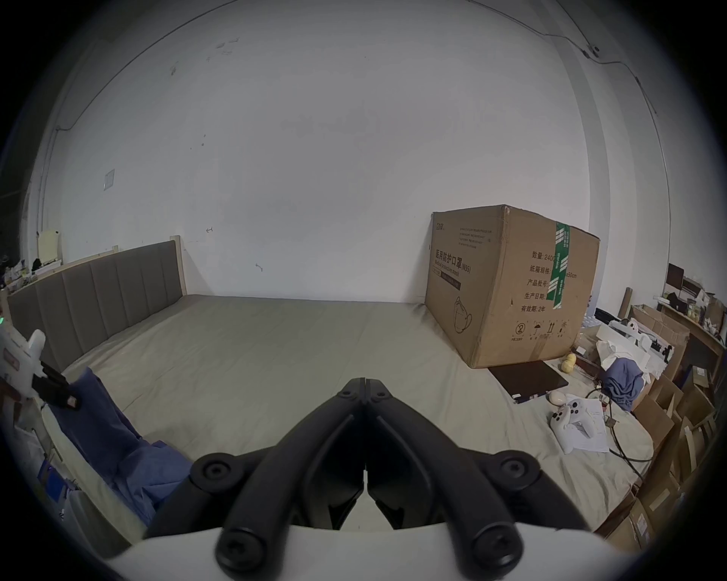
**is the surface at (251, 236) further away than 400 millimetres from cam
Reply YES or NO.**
YES

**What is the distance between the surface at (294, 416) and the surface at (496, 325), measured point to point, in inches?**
approximately 23.2 inches

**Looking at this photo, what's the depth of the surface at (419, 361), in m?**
approximately 0.638 metres

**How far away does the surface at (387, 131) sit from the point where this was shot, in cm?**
approximately 90.4 centimetres

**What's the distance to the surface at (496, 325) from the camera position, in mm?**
approximately 555 millimetres

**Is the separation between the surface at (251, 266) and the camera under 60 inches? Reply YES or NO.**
YES

